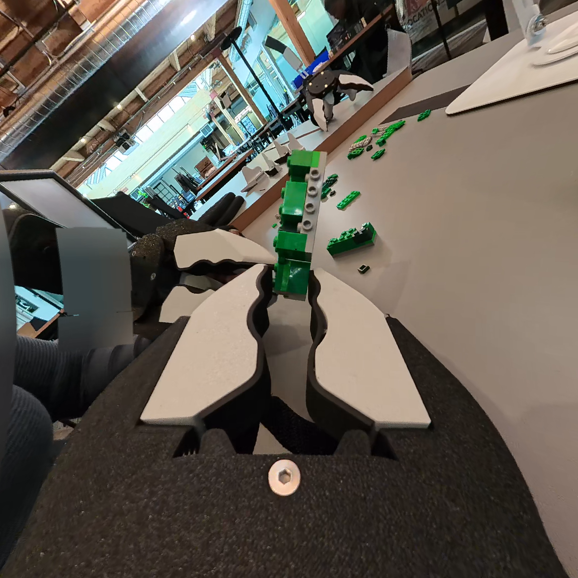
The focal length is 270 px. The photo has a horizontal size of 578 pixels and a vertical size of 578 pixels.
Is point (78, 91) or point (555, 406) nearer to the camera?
point (555, 406)

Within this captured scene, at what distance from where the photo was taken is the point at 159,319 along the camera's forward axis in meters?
0.194

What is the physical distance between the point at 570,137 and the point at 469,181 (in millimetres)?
63

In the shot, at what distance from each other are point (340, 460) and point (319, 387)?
2.0 cm

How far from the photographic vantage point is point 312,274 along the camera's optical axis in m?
0.118

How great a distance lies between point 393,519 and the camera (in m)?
0.044

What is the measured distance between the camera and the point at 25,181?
0.657 metres

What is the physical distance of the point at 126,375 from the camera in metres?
0.072

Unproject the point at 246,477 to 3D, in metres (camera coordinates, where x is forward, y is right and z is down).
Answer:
(0.049, -0.008, 0.034)

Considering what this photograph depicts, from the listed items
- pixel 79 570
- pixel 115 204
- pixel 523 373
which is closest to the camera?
pixel 79 570

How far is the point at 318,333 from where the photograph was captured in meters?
0.091

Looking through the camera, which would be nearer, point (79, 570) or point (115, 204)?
point (79, 570)

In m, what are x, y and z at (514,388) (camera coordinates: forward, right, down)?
(0.116, 0.096, 0.043)

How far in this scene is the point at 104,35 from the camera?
345.9 cm

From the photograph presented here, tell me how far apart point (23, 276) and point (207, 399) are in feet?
0.556

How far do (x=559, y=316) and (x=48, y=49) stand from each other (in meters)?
5.797

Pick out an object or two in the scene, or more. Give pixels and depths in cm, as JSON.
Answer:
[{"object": "green lego assembly", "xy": [296, 219], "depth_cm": 12.5}]

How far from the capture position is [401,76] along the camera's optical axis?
60.8cm
